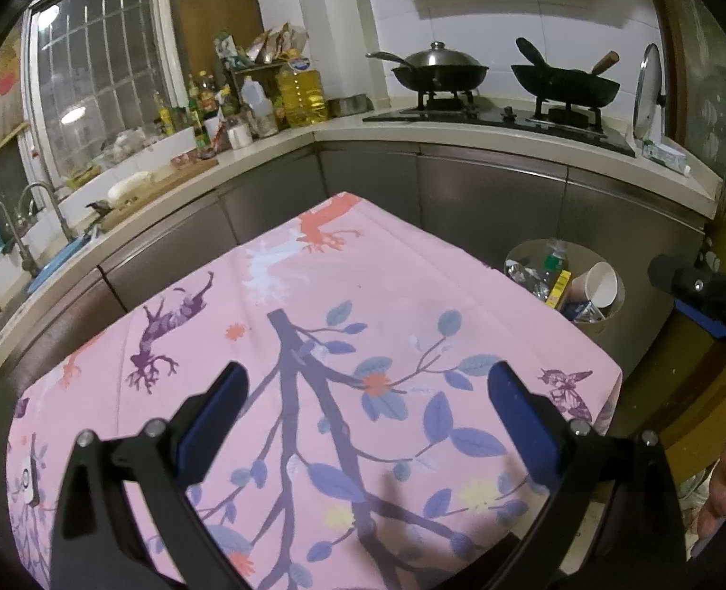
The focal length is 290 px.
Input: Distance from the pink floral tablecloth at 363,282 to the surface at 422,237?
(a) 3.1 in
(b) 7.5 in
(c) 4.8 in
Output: c
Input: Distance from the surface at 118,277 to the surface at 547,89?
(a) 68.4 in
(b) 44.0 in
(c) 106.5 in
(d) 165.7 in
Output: b
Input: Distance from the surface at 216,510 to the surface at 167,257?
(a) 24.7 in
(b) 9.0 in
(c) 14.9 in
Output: a
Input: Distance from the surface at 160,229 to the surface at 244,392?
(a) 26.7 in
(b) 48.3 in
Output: a
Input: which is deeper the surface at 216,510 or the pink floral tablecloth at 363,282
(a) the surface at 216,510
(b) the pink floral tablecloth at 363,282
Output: b
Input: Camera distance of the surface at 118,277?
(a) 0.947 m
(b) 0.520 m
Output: b
